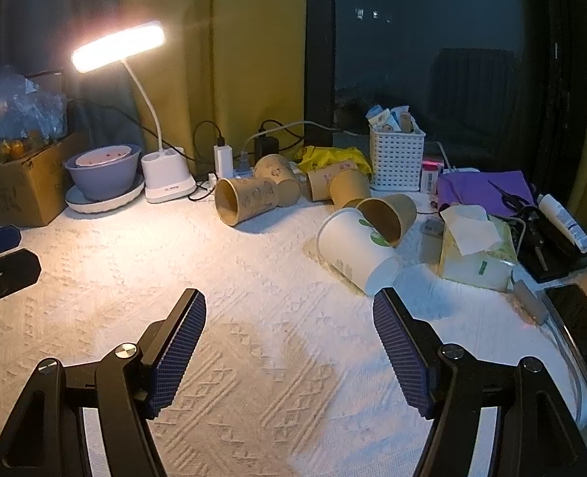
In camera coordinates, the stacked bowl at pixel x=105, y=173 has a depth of 17.5 inches.
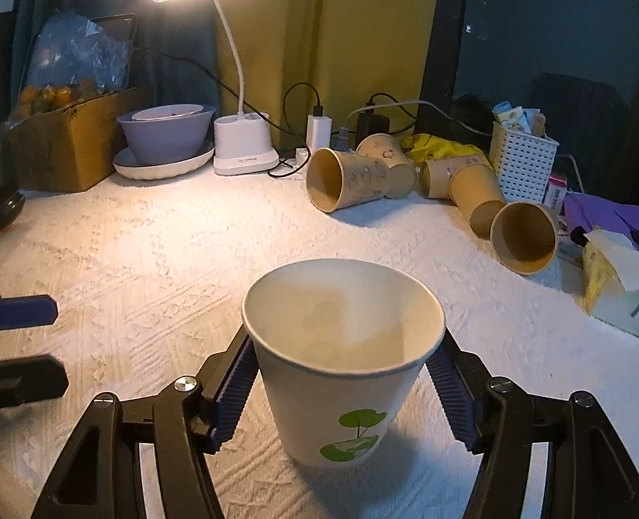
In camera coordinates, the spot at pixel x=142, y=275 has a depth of 9.2 inches.
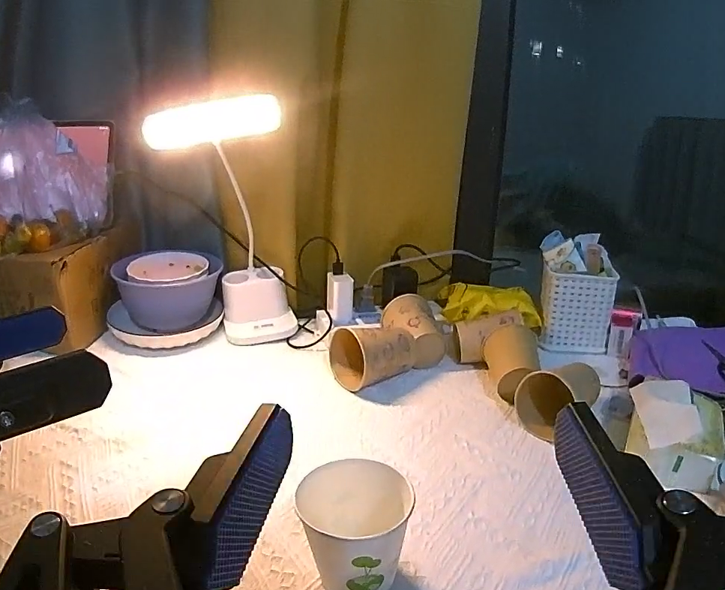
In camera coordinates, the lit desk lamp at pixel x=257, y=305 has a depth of 25.7 inches.
